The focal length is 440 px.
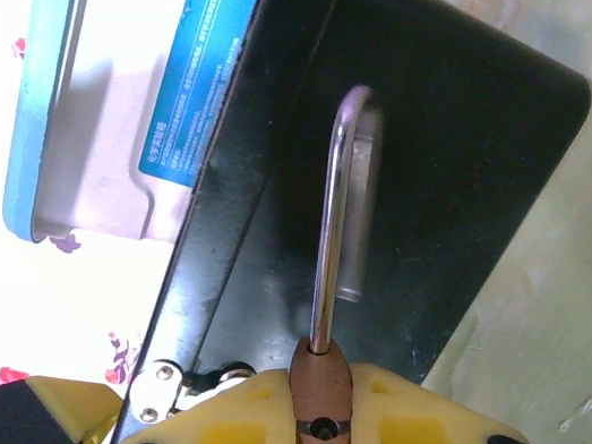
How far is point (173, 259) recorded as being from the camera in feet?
0.37

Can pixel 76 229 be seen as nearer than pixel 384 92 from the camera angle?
No

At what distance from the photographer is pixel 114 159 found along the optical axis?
0.27 meters

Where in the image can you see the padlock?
(320, 384)

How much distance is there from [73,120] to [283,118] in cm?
19.4

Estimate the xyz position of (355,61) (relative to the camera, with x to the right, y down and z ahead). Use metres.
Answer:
(0.013, -0.035, 0.097)

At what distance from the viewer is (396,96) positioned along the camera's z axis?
101 millimetres

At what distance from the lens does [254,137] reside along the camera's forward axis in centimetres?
10.1

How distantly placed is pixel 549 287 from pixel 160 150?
227mm

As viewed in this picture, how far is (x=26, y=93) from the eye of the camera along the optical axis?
0.759ft

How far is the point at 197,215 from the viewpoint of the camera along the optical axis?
10.8cm

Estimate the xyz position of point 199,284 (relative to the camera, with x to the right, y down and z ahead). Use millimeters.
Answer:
(-25, 16, 115)

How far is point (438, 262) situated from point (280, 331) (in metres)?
0.05

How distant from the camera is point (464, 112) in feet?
0.34

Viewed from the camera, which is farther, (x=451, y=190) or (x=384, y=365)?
(x=384, y=365)

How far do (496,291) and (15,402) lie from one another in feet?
0.56

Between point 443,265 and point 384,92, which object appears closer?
point 384,92

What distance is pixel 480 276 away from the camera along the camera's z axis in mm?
124
